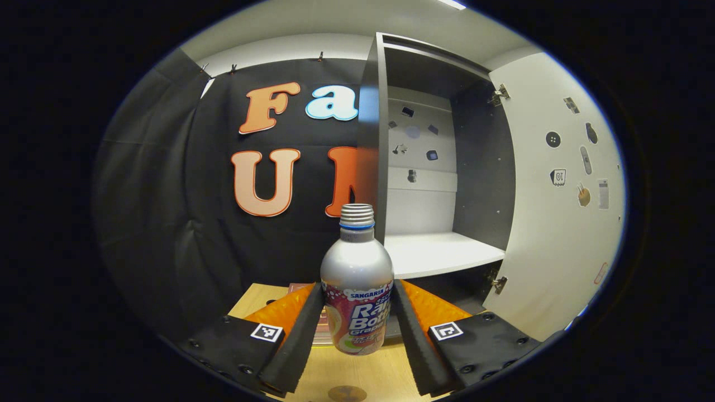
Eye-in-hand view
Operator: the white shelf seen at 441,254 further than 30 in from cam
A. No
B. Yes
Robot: A.
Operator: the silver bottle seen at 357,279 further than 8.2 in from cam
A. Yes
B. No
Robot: B.
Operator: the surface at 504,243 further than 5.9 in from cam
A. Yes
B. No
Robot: A.
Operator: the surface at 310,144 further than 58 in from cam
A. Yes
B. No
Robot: B.
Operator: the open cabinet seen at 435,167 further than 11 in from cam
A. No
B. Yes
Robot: B.
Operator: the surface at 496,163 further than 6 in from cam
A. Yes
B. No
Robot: A.
